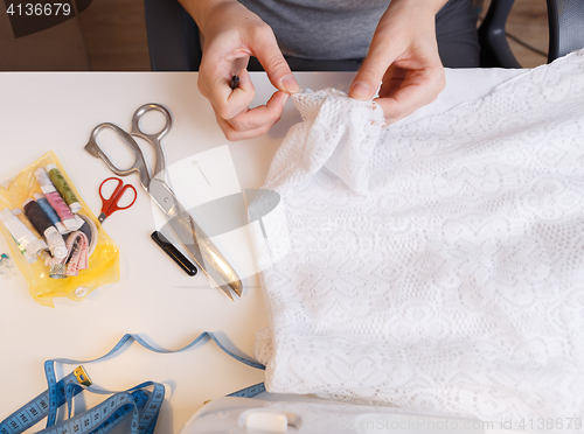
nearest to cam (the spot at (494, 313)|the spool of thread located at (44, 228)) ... spot at (494, 313)
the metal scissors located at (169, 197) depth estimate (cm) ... 56.1
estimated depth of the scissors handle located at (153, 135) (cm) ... 57.6
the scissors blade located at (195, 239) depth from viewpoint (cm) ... 55.0
